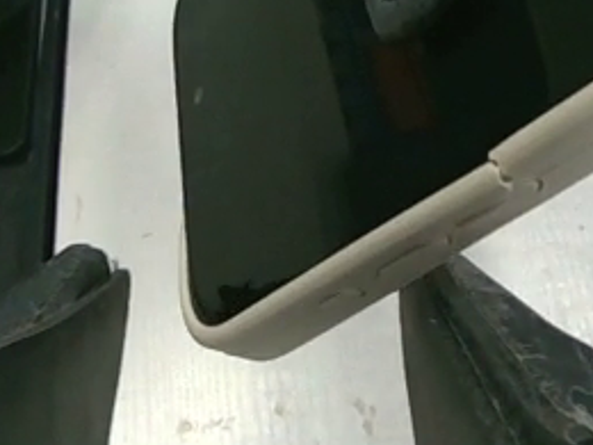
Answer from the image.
Measured from the camera, the farther of the point at column 151, row 368 and the point at column 400, row 85 is the point at column 151, row 368.
The direct distance between the point at column 400, row 85 and the point at column 51, row 421 works out to 2.1 inches.
The distance of the point at column 445, row 28 from the point at column 443, row 213 is about 0.8 inches.
From where the picture was taken, the point at column 51, row 421 is about 4.1 inches away.
The point at column 443, row 213 sits 4.3 inches from the camera.
